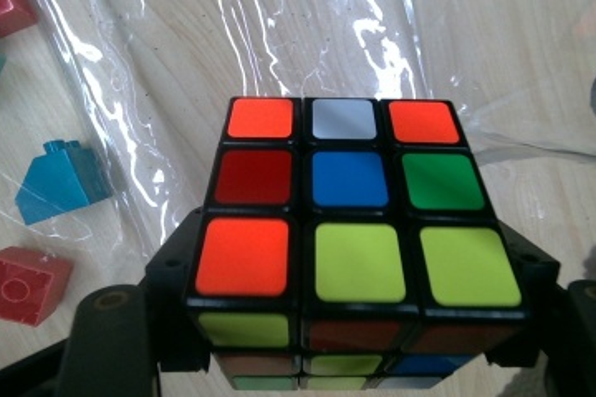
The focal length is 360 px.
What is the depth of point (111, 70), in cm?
19.4
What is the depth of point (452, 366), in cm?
7.9
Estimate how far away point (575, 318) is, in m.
0.06
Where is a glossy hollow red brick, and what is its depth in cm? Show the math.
Position in the image: (25, 277)
Endpoints: (11, 319), (33, 250)
Size in pixels = √((33 - 11)² + (319 - 250)²) = 72 px
Real size ≈ 3.6 cm
Depth = focal length × real size / size in pixels = 360 × 3.6 / 72 = 18.0 cm
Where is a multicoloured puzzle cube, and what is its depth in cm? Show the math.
Position in the image: (355, 291)
Endpoints: (197, 243), (505, 243)
Size in pixels = 505 - 197 = 308 px
Real size ≈ 5.6 cm
Depth = focal length × real size / size in pixels = 360 × 5.6 / 308 = 6.5 cm
